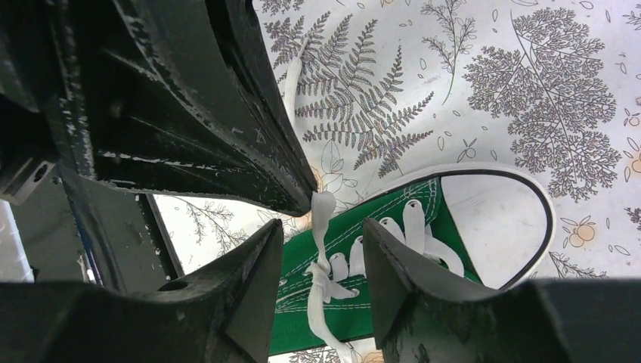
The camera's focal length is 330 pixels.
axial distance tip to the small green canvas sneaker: 2.3 centimetres
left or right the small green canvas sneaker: right
